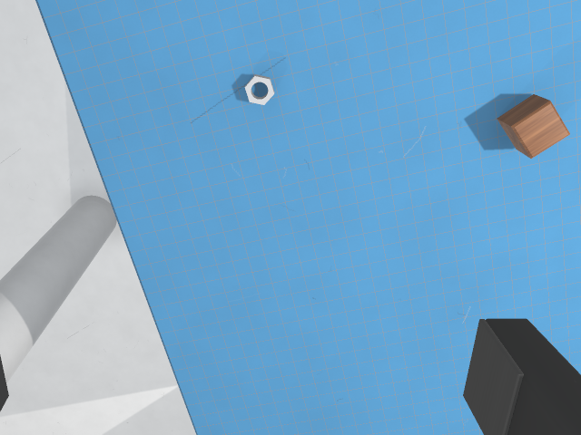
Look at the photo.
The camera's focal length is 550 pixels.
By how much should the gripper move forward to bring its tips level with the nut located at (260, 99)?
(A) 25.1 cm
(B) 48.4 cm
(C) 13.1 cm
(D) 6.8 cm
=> A
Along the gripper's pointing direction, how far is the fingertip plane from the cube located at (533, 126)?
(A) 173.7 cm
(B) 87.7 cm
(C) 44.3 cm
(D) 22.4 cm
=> D
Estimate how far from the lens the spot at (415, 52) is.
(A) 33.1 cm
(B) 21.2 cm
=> A
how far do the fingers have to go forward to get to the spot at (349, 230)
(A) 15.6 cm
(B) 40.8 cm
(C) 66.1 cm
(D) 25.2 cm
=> D
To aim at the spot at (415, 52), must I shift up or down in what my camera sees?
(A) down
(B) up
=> B
